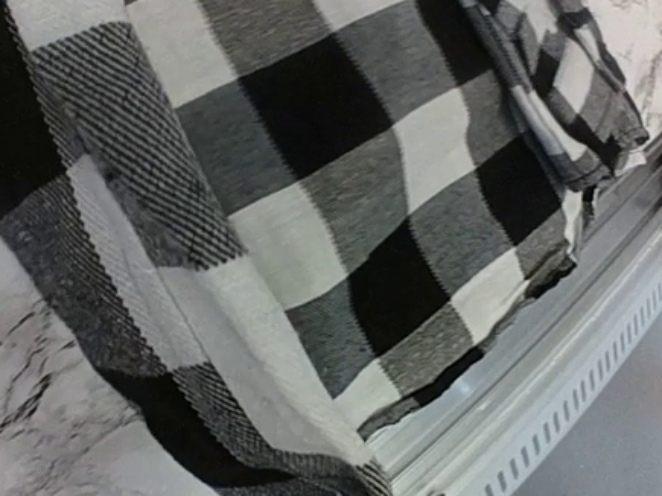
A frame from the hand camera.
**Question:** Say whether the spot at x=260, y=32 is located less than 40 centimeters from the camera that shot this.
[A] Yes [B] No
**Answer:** A

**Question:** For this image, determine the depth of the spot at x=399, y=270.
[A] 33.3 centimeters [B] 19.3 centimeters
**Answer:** B

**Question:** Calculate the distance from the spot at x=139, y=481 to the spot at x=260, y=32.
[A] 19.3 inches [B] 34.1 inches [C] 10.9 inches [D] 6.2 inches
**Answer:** D

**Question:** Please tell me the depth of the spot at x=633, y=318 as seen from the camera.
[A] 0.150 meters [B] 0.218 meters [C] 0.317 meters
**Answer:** C

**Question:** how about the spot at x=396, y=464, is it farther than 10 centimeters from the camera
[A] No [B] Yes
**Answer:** B

